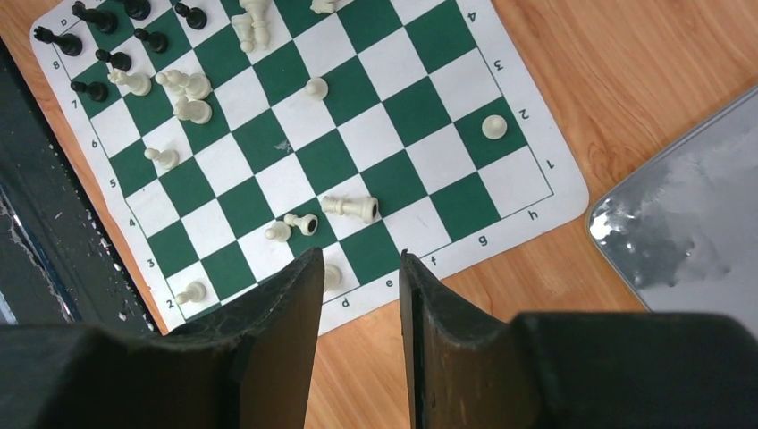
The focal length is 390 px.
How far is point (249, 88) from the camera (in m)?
0.29
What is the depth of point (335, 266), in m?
0.28
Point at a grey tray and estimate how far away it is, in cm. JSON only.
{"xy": [672, 223], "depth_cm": 24.0}
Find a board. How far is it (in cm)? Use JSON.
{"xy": [416, 62], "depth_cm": 26.5}
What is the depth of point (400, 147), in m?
0.27
